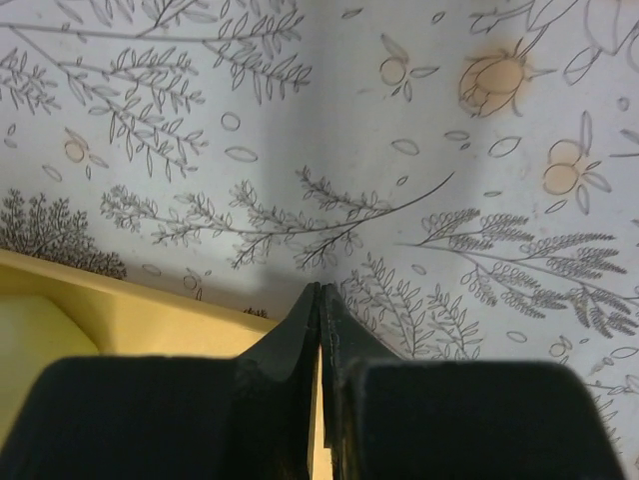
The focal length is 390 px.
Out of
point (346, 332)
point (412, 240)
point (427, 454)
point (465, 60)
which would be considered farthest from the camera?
point (412, 240)

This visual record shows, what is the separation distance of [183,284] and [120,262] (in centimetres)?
2.7

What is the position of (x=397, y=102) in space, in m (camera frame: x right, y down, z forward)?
(0.023, -0.045, 0.122)

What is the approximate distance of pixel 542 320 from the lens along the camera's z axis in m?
0.145

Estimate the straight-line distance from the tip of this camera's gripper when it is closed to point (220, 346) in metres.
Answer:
0.052

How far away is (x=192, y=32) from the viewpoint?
4.81 inches

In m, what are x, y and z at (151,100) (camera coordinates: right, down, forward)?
(-0.058, -0.049, 0.132)

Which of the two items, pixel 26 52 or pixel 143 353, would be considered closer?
pixel 26 52

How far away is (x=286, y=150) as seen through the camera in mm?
133

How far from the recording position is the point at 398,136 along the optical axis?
0.126 metres

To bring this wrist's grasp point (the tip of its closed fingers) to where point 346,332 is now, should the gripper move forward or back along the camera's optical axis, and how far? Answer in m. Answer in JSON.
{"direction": "back", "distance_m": 0.055}

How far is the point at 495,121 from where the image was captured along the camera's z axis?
0.121 meters

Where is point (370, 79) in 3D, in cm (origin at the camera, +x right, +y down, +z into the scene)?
(1.5, -5.1, 12.1)

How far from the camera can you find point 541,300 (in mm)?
142

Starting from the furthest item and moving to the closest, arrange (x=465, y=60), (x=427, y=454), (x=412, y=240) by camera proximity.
(x=412, y=240), (x=465, y=60), (x=427, y=454)

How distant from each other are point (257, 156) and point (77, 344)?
11.5 centimetres

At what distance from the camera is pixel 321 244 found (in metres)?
0.144

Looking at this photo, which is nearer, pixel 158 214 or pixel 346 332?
pixel 346 332

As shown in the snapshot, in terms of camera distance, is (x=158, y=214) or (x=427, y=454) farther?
(x=158, y=214)

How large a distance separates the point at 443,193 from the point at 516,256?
0.115 ft

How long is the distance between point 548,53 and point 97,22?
14.0 centimetres

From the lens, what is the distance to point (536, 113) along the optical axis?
11.8cm

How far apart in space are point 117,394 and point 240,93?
0.375 feet

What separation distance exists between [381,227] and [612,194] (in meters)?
0.075

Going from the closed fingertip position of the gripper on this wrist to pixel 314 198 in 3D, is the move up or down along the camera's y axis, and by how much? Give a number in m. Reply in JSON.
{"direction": "up", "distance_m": 0.035}

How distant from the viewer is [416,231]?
0.138 m

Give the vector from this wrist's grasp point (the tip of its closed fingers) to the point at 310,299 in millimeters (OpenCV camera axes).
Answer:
(-3, -1, -26)
